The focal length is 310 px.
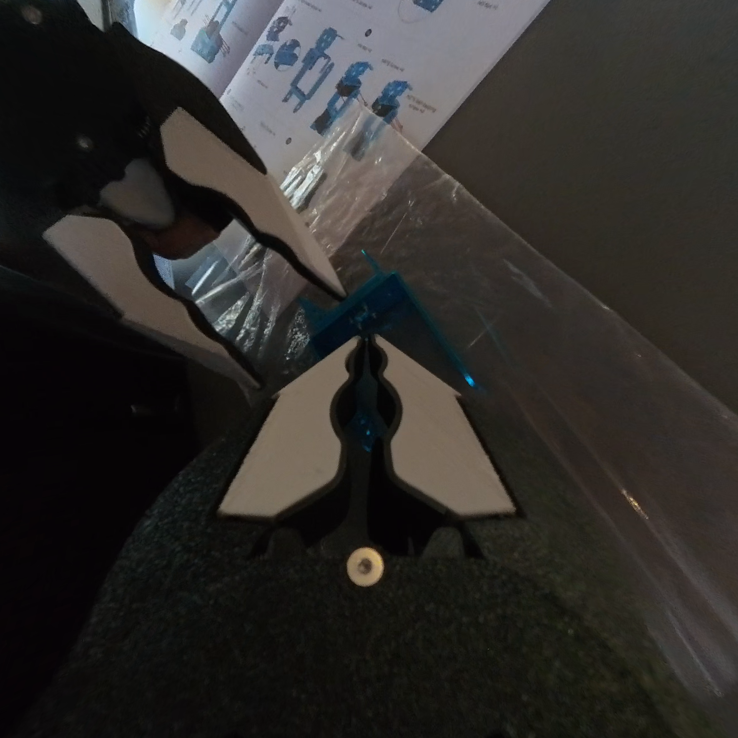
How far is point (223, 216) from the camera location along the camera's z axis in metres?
0.160

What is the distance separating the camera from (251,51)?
0.838 ft

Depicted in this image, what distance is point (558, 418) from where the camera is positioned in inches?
5.04

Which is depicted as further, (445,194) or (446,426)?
(445,194)

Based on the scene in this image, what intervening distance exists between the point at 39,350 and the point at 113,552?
11.9 cm

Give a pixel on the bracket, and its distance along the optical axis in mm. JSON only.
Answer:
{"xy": [371, 307], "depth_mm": 160}

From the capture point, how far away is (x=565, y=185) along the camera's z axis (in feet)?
0.465

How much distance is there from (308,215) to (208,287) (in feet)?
0.323

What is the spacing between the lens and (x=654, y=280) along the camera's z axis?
0.122m

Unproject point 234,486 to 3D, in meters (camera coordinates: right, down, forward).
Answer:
(-0.030, 0.026, 0.069)

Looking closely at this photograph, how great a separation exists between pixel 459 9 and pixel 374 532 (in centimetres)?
29.7

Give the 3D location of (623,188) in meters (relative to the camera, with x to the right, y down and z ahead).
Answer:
(0.108, -0.077, 0.131)

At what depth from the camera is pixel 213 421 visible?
0.213 meters

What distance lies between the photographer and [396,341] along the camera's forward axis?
165 mm

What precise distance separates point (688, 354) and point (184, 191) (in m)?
0.214

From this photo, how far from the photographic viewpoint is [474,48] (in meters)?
0.174

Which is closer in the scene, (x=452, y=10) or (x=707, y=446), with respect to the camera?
(x=707, y=446)

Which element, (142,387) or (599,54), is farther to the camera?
(142,387)
